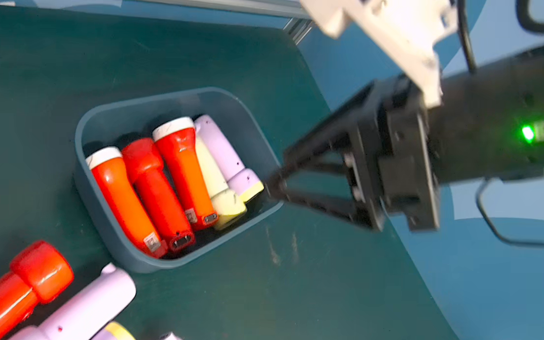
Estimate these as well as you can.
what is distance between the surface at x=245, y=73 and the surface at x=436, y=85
434 millimeters
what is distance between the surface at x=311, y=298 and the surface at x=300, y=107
335 millimeters
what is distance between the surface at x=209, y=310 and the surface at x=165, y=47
360 millimeters
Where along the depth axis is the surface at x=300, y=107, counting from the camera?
658 millimeters
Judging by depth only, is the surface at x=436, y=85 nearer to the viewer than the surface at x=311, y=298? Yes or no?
yes
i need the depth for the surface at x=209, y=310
347 millimeters
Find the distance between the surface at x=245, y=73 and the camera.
595 millimeters
